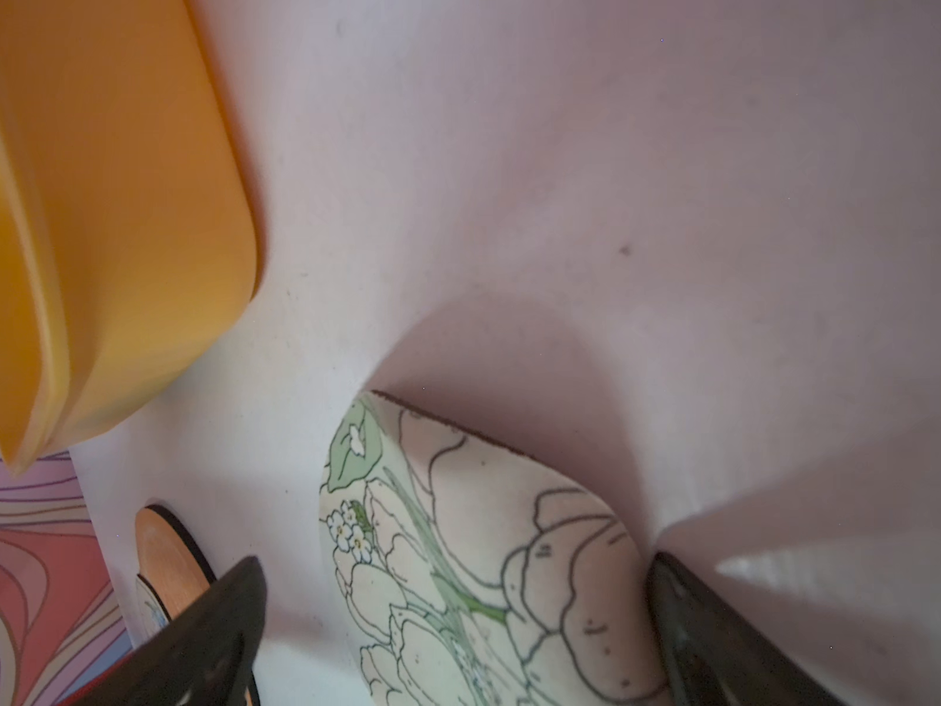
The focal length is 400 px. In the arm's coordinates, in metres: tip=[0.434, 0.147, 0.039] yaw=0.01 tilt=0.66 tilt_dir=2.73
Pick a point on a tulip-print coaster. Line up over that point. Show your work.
Tulip-print coaster: pixel (488, 567)
Where the gripper would land: (485, 559)
Offset right in the image ≈ 0.001 m
Offset up in the image ≈ -0.002 m
Image right, in the arm's axes = (cos(yaw), sin(yaw)) = (cos(0.01), sin(0.01)) = (1.000, 0.010)
Image up, in the arm's axes = (-sin(yaw), cos(yaw)) = (-0.010, 1.000)
Move = offset right * image right + offset up * image up = 0.001 * (1.000, 0.010) + (-0.002) * (-0.010, 1.000) = (0.001, -0.002) m
Goal = tip + move = (0.434, 0.147) + (0.001, -0.002) = (0.435, 0.145) m
Distance to move = sqrt(0.001^2 + (-0.002)^2) = 0.002 m
Lined up to begin with (within 0.02 m)? 0.002 < 0.02, so yes
